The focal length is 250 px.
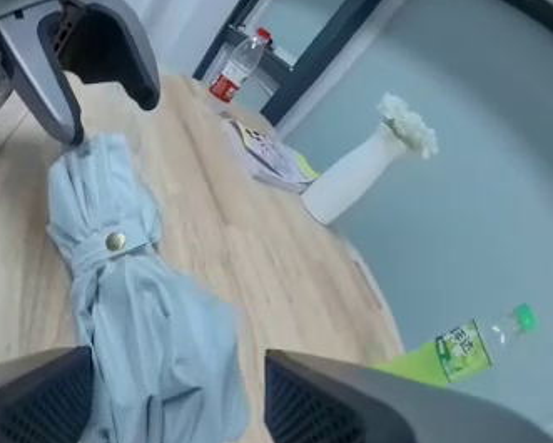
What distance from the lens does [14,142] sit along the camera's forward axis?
16.6 cm

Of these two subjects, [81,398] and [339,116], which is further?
[339,116]

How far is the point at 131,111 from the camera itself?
36.7 centimetres

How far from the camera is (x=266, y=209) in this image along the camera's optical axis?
47.2 cm

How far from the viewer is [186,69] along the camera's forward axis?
1689mm

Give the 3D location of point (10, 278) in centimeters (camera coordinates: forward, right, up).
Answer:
(11.2, -18.9, -4.4)

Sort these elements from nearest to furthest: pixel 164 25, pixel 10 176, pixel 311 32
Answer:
pixel 10 176 < pixel 311 32 < pixel 164 25

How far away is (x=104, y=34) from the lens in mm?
143

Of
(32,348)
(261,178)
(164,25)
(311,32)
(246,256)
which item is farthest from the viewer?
(164,25)

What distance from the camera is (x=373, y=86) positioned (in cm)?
105.0

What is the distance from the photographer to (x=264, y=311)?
30.3cm

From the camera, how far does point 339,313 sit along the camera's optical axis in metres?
0.439

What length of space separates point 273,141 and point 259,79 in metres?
0.994

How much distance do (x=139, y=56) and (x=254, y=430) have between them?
13.55 inches

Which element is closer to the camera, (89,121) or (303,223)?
(89,121)

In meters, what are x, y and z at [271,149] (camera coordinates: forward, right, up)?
(0.619, -0.007, 0.174)

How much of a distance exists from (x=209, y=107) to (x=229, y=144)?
0.517 feet

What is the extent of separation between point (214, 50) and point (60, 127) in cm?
199.5

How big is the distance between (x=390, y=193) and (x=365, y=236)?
0.617 feet

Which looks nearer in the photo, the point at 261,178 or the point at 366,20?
the point at 261,178

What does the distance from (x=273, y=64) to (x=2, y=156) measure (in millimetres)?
1465

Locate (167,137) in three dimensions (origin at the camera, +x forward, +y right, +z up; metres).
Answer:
(0.391, -0.178, 0.147)

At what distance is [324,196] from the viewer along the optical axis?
1.983ft
